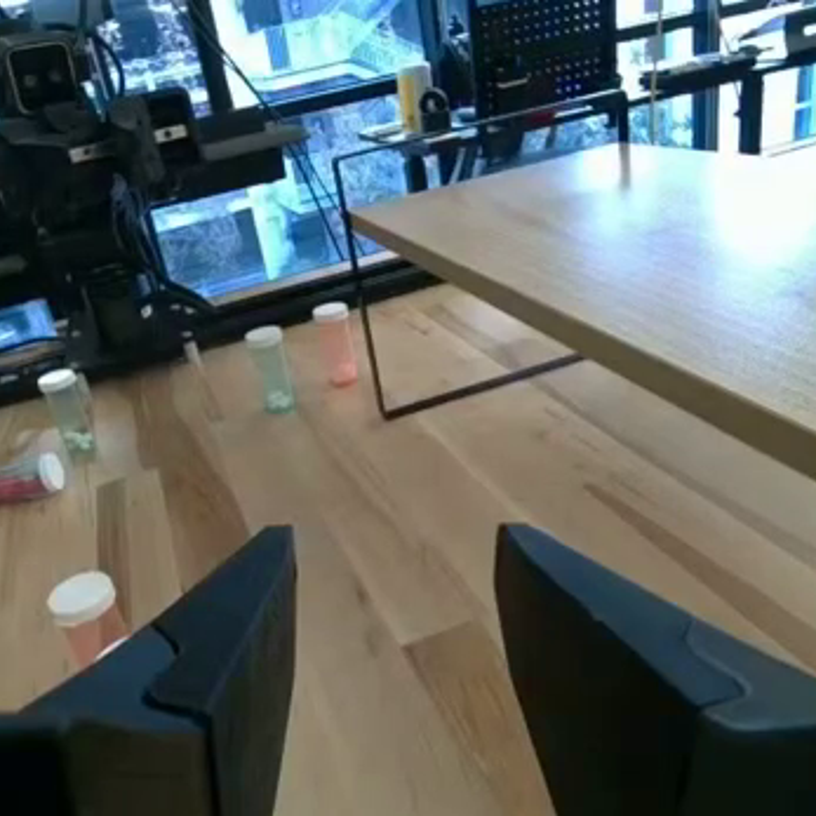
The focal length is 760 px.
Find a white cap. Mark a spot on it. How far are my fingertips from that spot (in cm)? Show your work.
Where the fingertips would meet: pixel (409, 554), depth ≈ 10.9 cm
White cap: pixel (81, 598), depth ≈ 30.4 cm
Forward = object depth − fingertip depth = 30.4 − 10.9 = 19.5 cm
Right of the fingertips ≈ -11.3 cm
Down from the fingertips ≈ 5.1 cm
Total distance = √(forward² + right² + down²) = √(19.5² + (-11.3)² + 5.1²) = 23.1 cm
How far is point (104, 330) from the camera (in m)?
0.710
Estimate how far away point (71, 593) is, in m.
0.308
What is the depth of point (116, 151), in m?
0.538
